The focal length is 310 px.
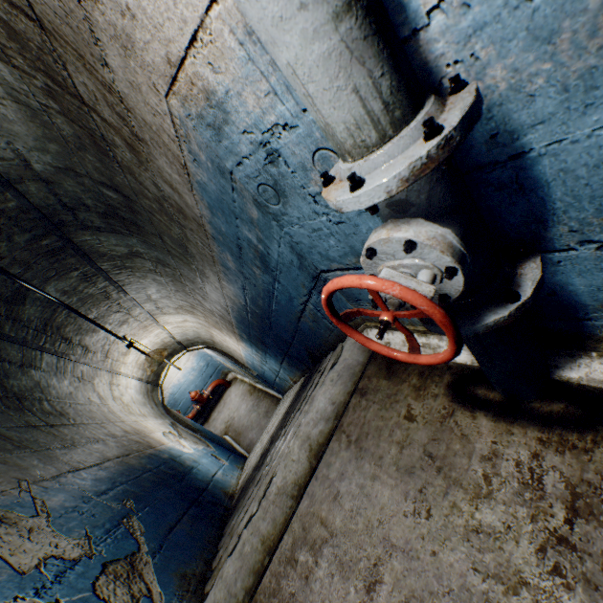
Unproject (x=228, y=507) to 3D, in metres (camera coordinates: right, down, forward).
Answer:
(-0.79, 2.22, 3.30)

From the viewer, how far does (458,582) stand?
994mm

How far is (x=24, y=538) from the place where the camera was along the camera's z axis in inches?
52.9

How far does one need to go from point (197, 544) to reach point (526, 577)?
2.12 m

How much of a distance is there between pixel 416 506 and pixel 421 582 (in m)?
0.22

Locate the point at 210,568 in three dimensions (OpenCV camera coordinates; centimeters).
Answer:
(-60, 175, 200)

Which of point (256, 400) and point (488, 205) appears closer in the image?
point (488, 205)

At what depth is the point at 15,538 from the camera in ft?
4.32

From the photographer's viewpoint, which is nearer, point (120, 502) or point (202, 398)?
point (120, 502)

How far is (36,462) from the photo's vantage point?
1.94m

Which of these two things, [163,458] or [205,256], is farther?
[163,458]

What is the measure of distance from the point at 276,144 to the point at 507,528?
1489 millimetres

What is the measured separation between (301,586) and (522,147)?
1.72 metres

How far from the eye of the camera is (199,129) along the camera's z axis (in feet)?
3.91

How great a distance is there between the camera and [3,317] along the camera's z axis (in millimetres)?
2332

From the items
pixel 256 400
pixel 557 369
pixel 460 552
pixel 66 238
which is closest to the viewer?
pixel 460 552

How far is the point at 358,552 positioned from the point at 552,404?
0.95m

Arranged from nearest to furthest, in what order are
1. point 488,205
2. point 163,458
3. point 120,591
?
point 488,205 < point 120,591 < point 163,458

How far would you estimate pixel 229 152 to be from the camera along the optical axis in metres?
1.21

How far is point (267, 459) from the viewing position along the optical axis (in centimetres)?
257

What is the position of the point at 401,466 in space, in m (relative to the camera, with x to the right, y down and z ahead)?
(0.44, 0.72, 1.34)

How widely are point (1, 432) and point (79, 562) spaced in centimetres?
117

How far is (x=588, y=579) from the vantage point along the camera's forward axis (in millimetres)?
837
